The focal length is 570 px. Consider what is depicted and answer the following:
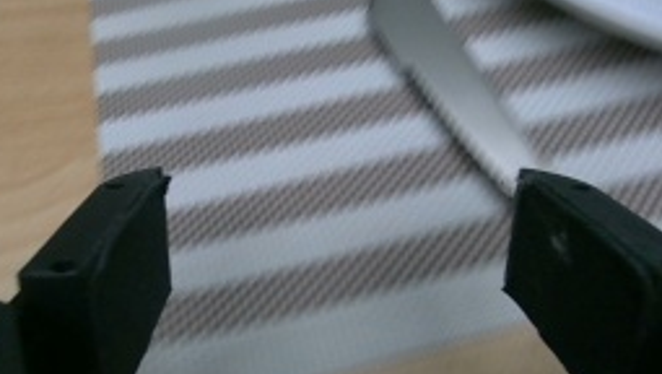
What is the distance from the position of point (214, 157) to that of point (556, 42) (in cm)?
10.4

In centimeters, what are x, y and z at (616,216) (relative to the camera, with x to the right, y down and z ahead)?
(3.9, 0.4, 8.1)

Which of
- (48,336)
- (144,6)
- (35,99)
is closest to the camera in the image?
(48,336)

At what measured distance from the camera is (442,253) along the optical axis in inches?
5.18

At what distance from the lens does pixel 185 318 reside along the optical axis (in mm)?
121

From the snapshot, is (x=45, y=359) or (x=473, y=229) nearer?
(x=45, y=359)

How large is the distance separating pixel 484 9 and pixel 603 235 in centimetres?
11.7

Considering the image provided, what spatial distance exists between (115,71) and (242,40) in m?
0.04

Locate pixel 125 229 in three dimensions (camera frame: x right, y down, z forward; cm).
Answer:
(-2.8, 0.6, 7.6)

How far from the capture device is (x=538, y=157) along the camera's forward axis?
0.15m

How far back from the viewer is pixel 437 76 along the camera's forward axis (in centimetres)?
16.0

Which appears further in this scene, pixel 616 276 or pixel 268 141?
pixel 268 141

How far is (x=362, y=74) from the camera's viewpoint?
0.530 ft

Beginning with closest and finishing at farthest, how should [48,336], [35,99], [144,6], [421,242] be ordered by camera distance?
[48,336] < [421,242] < [35,99] < [144,6]

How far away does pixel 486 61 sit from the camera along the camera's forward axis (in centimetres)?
16.5

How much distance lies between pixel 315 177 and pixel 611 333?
8.1 cm

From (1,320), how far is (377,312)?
0.08 metres

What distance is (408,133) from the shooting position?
0.493 ft

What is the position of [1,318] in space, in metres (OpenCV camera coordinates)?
(-0.038, 0.015, 0.062)

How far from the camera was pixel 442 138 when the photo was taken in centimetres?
14.9

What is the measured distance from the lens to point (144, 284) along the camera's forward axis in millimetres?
84

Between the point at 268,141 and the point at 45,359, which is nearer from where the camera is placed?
the point at 45,359

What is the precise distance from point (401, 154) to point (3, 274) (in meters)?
0.10
